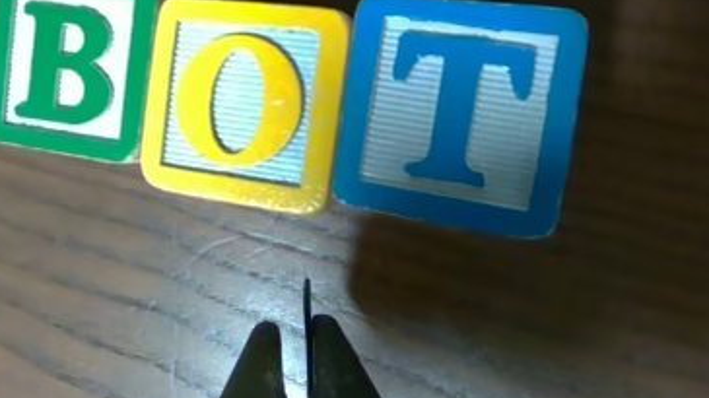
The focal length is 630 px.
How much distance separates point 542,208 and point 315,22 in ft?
0.131

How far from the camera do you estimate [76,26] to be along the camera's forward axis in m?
0.095

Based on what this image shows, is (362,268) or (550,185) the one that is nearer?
(550,185)

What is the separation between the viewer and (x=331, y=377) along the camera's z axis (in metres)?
0.077

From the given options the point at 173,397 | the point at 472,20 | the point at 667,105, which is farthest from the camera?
the point at 173,397

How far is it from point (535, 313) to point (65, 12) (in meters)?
0.096

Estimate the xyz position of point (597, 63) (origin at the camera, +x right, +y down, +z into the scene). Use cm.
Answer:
(4.1, -2.4, 11.2)

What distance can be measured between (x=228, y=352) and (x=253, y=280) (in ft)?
0.053

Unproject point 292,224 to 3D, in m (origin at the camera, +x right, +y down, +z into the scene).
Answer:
(-0.013, 0.005, 0.124)

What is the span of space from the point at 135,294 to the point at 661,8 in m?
0.113

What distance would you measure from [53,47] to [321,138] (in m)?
0.047

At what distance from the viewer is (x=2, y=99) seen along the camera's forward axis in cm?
9.9

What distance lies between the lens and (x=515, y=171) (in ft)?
0.282

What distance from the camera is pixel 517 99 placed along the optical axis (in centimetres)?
8.5

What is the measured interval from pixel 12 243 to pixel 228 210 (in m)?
0.053

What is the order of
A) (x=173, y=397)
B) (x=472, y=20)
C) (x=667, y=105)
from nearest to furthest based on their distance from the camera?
(x=472, y=20) < (x=667, y=105) < (x=173, y=397)

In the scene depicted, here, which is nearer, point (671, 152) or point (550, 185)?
point (550, 185)

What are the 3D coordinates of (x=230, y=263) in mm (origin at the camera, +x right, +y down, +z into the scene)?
(-25, 13, 127)

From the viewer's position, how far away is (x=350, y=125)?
0.293ft

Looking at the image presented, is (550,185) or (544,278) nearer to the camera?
(550,185)

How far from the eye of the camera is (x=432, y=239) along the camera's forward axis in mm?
120

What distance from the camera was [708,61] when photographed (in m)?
0.109

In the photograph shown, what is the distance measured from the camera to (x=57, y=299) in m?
0.135
